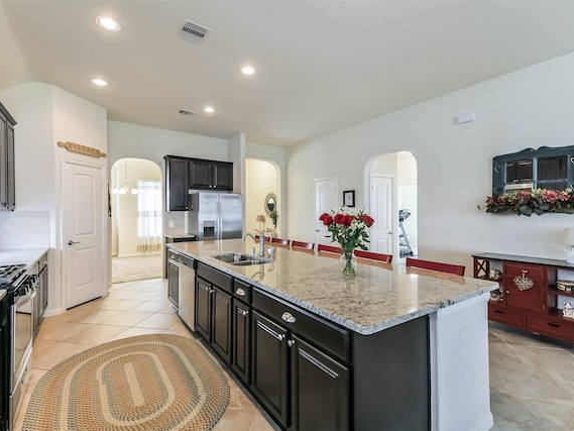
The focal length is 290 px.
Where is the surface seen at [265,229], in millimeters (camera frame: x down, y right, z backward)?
(386, -584, -7955)

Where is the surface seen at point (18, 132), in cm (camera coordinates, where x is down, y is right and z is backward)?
(-102, -333, -355)

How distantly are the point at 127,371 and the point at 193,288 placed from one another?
0.89 m

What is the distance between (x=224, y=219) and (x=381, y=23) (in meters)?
4.09

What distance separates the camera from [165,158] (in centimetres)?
551

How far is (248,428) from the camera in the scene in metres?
1.81

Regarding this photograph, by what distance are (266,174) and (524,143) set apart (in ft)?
20.7

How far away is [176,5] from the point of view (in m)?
2.30

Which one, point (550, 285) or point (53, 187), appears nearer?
point (550, 285)

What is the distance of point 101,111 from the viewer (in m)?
4.42

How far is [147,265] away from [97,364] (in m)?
5.03

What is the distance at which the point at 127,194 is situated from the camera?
29.0 feet

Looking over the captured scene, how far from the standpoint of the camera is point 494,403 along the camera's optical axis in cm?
208

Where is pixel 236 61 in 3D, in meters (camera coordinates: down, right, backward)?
(-1.67, -0.55, -3.14)

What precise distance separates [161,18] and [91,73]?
1.53 metres

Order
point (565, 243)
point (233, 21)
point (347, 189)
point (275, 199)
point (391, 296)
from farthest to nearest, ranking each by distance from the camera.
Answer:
point (275, 199), point (347, 189), point (565, 243), point (233, 21), point (391, 296)

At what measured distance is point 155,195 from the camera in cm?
911

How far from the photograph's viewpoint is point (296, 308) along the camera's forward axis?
5.15 ft

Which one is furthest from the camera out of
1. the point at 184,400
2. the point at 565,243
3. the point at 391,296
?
the point at 565,243

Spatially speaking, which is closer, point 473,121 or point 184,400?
point 184,400

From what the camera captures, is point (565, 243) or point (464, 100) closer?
point (565, 243)

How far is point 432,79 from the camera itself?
3652mm

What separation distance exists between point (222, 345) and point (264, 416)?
67cm
